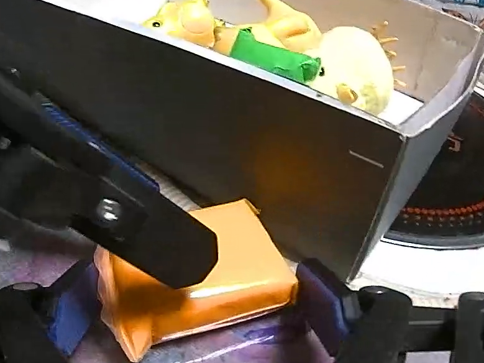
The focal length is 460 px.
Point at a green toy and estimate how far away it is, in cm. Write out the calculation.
Location: (291, 64)
Opposite edges: (235, 40), (319, 73)
Apparent span = sqrt((319 - 235)^2 + (73 - 40)^2) = 90 px
True span: about 4.3 cm
Depth = focal length * true span / apparent span = 460 * 4.3 / 90 = 22.0 cm
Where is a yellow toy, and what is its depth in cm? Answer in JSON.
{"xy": [187, 20], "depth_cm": 29.7}
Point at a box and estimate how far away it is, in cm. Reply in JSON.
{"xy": [329, 174], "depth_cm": 15.4}
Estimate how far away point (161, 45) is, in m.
0.179
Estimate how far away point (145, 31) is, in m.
0.185
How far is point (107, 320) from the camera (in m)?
0.126
